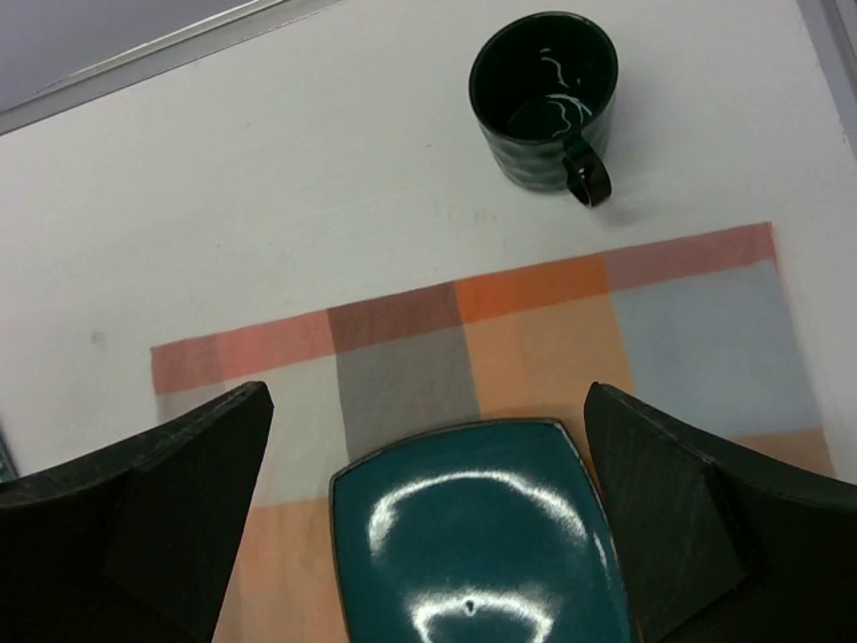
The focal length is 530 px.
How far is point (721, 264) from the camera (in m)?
0.341
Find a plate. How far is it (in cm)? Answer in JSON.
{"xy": [470, 535], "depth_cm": 33.9}
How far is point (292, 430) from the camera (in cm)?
40.7
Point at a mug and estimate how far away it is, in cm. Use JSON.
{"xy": [542, 94], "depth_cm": 38.5}
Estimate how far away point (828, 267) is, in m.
0.324
